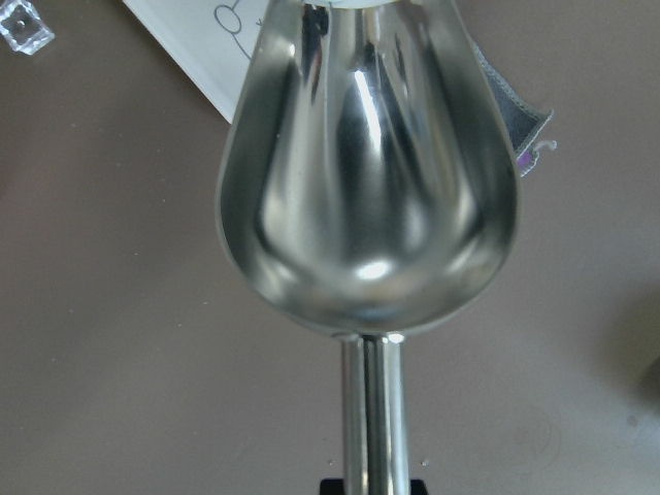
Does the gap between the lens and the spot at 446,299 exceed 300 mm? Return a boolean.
False
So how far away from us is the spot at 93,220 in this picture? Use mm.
About 324 mm.
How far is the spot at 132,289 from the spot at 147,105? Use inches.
About 5.0 in apart.
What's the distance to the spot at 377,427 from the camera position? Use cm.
10.9 cm.
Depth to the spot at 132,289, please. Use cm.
33.8 cm or so.
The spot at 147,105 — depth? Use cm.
The spot at 147,105 sits about 31.0 cm away.
